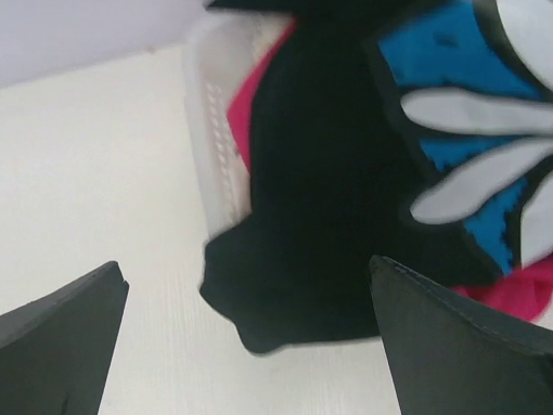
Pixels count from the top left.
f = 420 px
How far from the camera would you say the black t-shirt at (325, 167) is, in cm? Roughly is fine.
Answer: about 25 cm
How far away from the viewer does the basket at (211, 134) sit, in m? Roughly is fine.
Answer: about 0.34 m
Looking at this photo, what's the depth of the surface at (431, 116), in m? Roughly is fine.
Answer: about 0.22 m
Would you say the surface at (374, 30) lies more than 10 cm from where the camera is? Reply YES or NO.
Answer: YES
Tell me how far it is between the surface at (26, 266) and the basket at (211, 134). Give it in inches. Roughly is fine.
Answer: about 13 in
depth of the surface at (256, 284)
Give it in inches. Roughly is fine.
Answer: about 11 in
